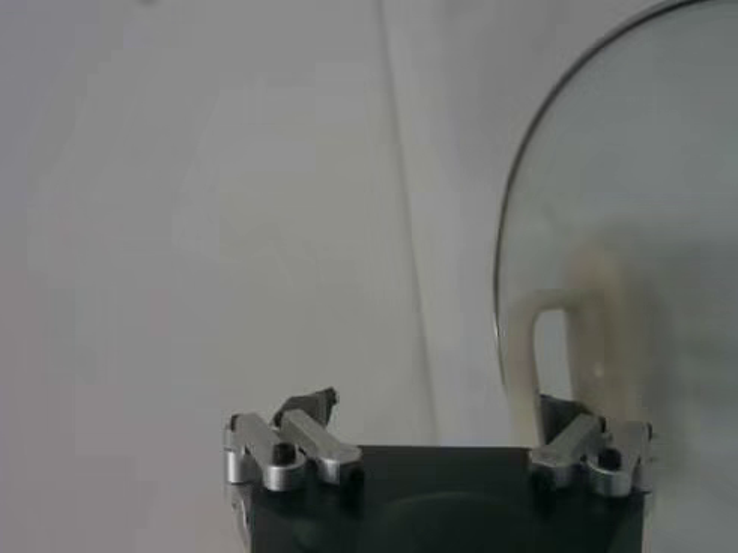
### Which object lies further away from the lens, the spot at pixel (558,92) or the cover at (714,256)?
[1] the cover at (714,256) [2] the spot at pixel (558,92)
[2]

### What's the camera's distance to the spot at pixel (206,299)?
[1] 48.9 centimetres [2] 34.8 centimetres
[1]

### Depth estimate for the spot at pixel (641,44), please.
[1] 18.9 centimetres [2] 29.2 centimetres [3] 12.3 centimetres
[1]

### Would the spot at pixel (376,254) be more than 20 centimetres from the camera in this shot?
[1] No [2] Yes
[2]

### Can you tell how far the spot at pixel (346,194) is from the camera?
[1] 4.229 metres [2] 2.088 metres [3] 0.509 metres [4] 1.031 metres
[3]

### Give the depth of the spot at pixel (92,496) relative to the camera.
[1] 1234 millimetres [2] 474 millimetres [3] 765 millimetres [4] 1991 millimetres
[2]

